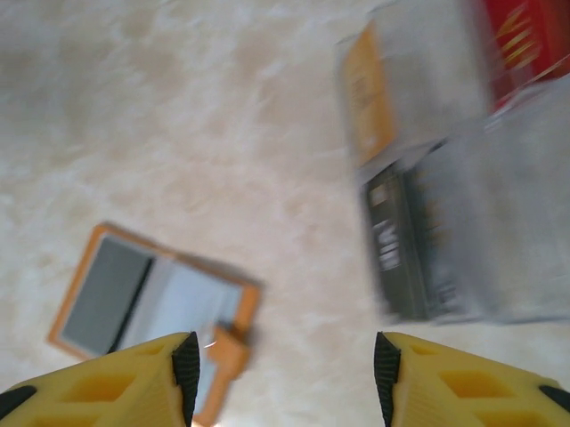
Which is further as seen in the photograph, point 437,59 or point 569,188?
point 437,59

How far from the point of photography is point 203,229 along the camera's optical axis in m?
0.28

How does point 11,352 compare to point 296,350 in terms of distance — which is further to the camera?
point 11,352

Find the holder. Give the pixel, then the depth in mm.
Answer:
(161,306), 263 mm

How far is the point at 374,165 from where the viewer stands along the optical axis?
0.756ft

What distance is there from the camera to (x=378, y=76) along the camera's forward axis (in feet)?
0.72

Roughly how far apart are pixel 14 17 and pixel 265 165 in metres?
0.35

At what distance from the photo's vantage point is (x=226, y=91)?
300 millimetres

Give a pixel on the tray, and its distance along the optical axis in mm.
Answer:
(463, 177), 169 mm

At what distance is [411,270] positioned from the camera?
0.634 ft

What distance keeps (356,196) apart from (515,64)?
0.12 metres

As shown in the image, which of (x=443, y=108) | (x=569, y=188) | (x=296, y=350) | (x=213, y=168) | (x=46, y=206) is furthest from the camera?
(x=46, y=206)

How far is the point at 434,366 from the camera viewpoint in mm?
70

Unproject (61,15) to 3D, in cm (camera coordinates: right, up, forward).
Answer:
(-23.8, 21.4, 36.8)

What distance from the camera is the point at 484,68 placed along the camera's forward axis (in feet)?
0.59

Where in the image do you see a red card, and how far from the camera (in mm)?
[525,36], 160 mm

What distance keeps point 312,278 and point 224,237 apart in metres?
0.08

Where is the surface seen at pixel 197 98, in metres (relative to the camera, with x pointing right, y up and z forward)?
(-0.077, 0.104, 0.306)

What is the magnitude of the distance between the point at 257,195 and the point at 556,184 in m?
0.19

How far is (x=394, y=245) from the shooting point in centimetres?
21.1
